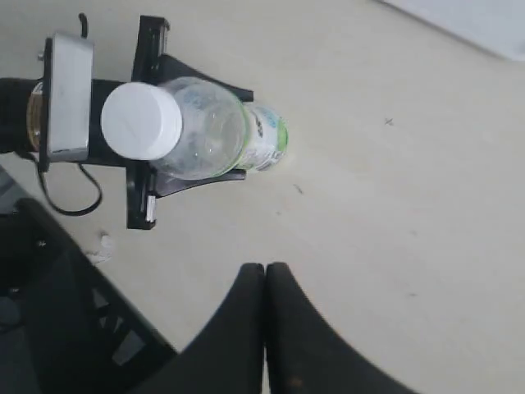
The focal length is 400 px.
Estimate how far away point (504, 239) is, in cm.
33.0
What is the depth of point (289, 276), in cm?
10.5
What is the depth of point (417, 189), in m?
0.36
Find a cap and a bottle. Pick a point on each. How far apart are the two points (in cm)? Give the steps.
Cap: at (141, 121), depth ≈ 20.8 cm
Bottle: at (184, 125), depth ≈ 22.9 cm
Difference across the image ≈ 1.8 cm
Depth difference = 22.9 - 20.8 = 2.1 cm
Total distance = sqrt(difference across the image^2 + depth difference^2) = sqrt(1.8^2 + 2.1^2) = 2.8 cm
